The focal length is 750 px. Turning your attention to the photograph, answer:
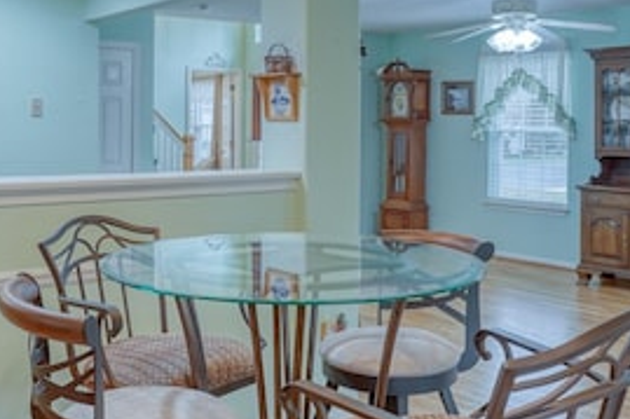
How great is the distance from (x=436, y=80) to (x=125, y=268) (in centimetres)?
686

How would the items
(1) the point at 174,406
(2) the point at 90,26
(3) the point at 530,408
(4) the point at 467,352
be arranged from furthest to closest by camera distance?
(2) the point at 90,26 > (4) the point at 467,352 > (1) the point at 174,406 > (3) the point at 530,408

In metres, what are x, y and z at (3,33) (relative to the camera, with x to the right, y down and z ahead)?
(-2.07, -1.16, 4.74)

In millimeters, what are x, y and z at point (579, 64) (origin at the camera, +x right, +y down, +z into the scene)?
(2468, -1392, 7242)

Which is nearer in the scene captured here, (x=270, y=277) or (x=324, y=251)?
(x=270, y=277)

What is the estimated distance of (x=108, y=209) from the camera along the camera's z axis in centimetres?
285

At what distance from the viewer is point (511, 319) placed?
5618 millimetres

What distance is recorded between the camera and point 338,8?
3378 mm

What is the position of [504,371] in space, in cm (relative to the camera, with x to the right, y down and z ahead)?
(28, 24, 122)

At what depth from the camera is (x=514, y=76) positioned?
25.1 ft

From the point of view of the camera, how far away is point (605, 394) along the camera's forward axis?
131cm

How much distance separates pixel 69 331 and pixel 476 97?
713cm

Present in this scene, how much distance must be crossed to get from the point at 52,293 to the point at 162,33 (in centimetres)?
610

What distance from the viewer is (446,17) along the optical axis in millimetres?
7299

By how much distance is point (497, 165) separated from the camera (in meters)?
8.02

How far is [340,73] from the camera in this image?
341 centimetres

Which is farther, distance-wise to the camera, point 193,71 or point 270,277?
point 193,71

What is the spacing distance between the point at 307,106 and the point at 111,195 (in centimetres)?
98

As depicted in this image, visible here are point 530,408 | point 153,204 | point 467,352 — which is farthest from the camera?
point 153,204

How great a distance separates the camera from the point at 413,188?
842 centimetres

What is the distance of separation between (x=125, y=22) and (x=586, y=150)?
441 cm

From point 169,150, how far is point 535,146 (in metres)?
3.91
